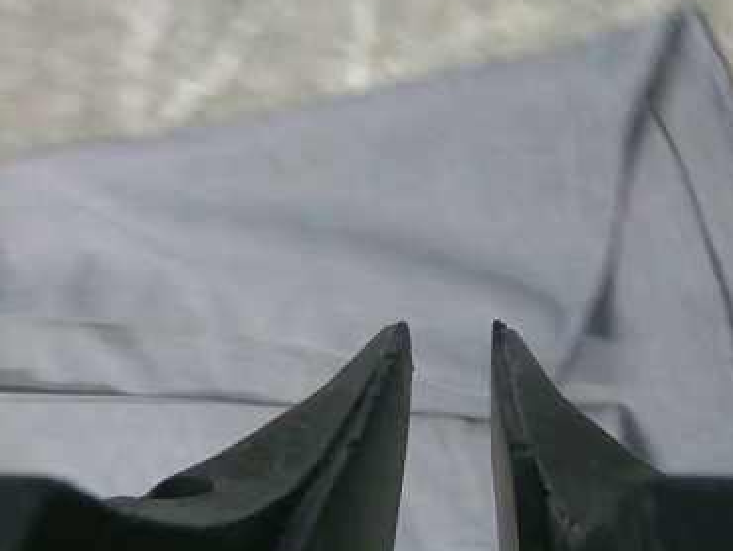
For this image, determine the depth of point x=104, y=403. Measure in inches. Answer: 14.6
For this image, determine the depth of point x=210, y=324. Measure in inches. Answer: 12.7
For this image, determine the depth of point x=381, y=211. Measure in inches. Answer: 10.7
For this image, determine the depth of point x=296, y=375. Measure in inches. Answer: 12.0
